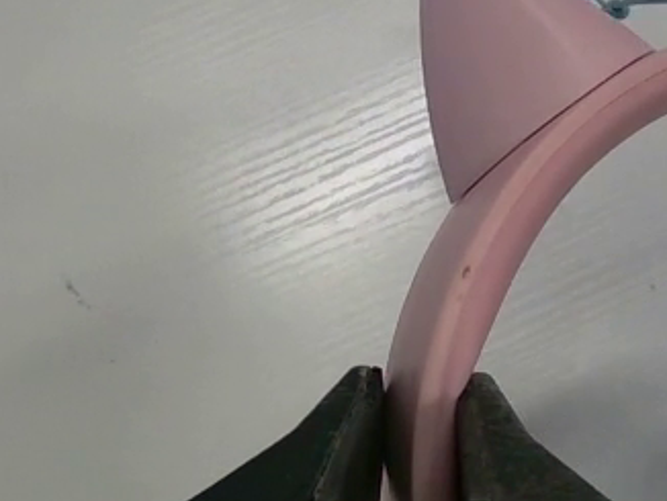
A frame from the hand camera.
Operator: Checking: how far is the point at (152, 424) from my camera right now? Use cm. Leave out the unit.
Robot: 28.0
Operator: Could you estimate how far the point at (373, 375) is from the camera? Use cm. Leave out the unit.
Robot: 14.1
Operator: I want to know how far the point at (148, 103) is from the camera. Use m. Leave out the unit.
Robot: 0.311
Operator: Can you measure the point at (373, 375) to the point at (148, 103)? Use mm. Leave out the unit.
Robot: 200
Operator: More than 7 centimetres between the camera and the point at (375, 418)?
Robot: yes
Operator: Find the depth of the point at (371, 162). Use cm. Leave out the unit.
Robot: 30.5
